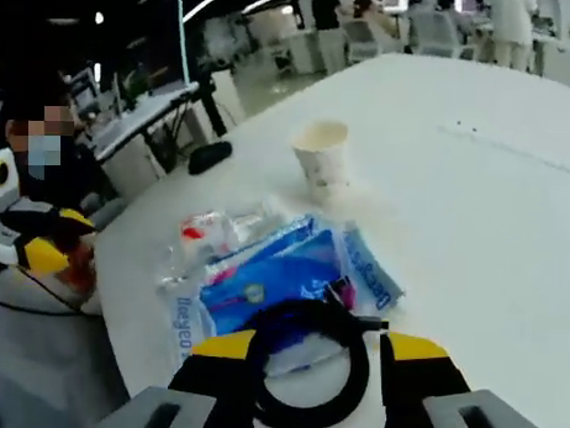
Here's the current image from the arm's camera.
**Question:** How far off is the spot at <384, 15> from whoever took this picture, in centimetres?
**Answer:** Around 187.1 centimetres.

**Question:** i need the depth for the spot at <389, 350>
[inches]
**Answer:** Around 3.4 inches.

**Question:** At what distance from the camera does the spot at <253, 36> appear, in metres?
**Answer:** Around 3.996 metres.

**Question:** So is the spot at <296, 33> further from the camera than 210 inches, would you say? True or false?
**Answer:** False.

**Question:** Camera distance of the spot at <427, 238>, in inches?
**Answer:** Around 9.1 inches.

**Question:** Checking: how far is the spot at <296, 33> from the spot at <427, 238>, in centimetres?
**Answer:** Around 402.6 centimetres.

